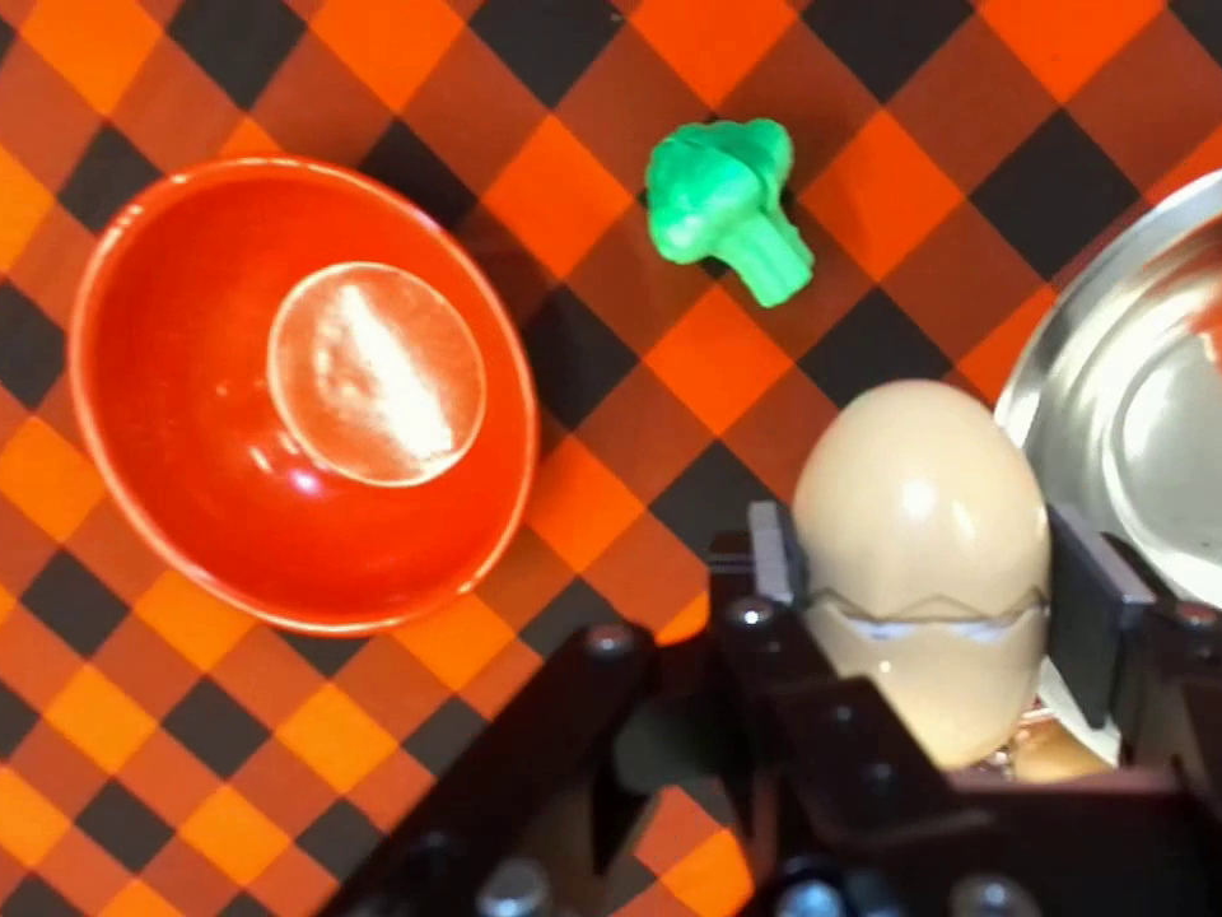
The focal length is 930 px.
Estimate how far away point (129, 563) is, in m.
0.401
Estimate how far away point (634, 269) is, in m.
0.335
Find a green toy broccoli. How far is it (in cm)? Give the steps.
Pixel: (721, 163)
Opposite edges: (649, 232), (779, 206)
Apparent span = √((779 - 649)² + (232 - 206)²) = 133 px
Real span ≈ 4.0 cm
Distance = focal length × real span / apparent span = 930 × 4.0 / 133 = 28.0 cm
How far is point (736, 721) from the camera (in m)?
0.117
